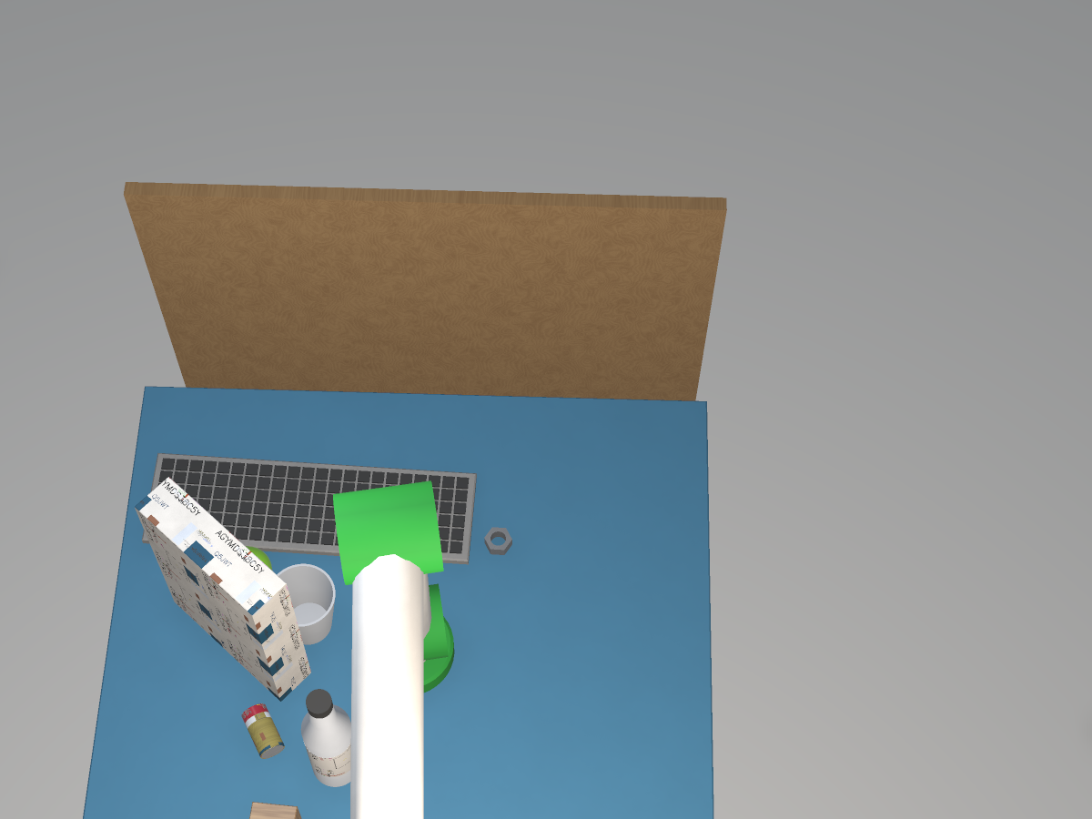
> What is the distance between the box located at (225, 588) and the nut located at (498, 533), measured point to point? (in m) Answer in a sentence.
distance from the box located at (225, 588) to the nut located at (498, 533) is roughly 0.46 m
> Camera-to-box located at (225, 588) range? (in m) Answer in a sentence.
From the viewpoint of this photo, the box located at (225, 588) is 2.19 m away.
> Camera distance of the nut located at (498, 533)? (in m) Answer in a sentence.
The z-distance from the camera to the nut located at (498, 533) is 2.53 m.
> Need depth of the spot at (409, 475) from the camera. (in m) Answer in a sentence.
The distance between the lens and the spot at (409, 475) is 2.57 m.
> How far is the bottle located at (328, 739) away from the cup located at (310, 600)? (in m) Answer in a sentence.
The direct distance between the bottle located at (328, 739) and the cup located at (310, 600) works out to 0.29 m.
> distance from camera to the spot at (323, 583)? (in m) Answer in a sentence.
The depth of the spot at (323, 583) is 2.44 m.
